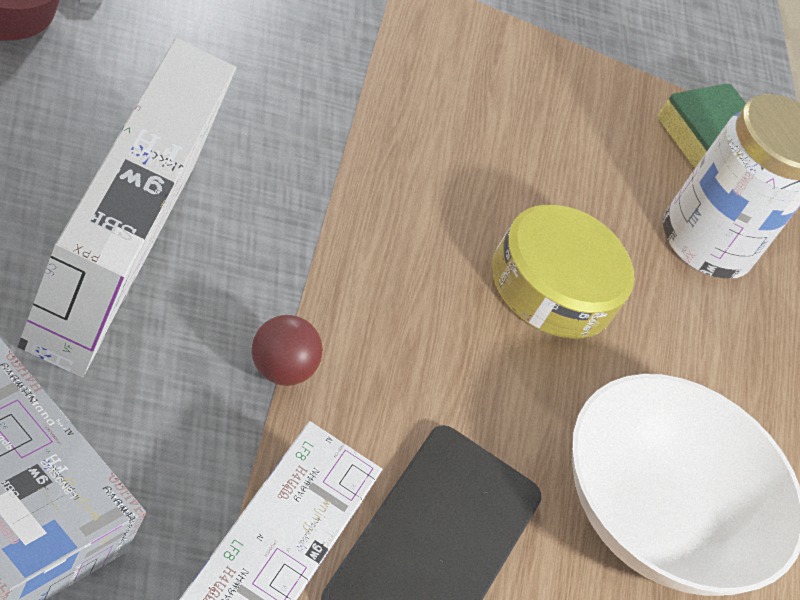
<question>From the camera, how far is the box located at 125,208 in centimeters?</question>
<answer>103</answer>
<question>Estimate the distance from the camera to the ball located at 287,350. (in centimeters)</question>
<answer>108</answer>
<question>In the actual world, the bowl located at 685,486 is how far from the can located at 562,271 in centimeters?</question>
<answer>15</answer>
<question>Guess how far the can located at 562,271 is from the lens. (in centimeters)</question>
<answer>120</answer>
